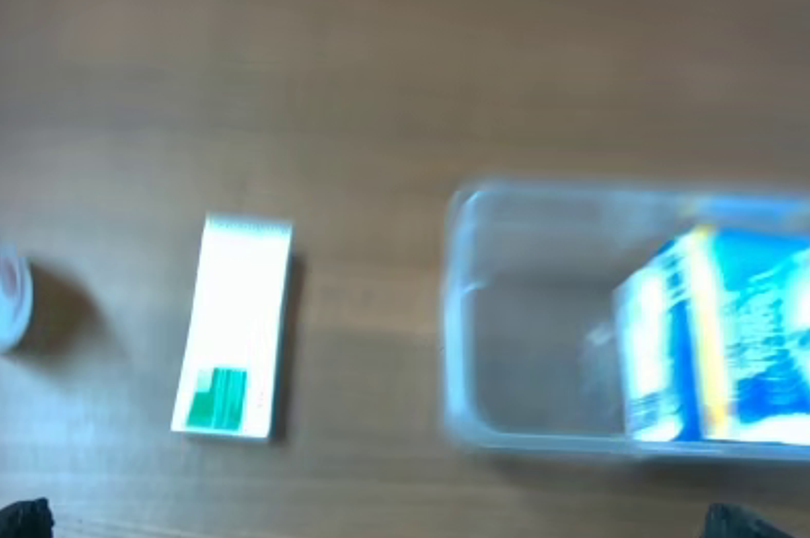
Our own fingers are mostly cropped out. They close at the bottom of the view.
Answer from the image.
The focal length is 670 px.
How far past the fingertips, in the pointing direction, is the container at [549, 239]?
Around 28.6 centimeters.
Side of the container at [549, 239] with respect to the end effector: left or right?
Right.
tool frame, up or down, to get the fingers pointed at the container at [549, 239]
Down.
